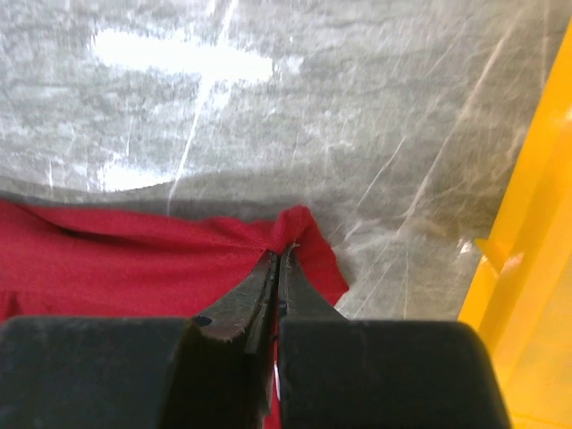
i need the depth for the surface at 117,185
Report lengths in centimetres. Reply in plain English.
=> The distance from the camera to the surface at 117,185 is 20.1 centimetres.
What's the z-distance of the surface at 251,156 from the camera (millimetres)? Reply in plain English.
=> The distance from the camera to the surface at 251,156 is 180 millimetres.
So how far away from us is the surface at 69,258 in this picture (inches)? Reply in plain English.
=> The surface at 69,258 lies at roughly 8.0 inches from the camera.
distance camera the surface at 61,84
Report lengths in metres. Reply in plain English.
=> Relative to the camera, the surface at 61,84 sits at a depth of 0.184 metres.
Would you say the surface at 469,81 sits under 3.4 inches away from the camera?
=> no
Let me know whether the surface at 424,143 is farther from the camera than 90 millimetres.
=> yes
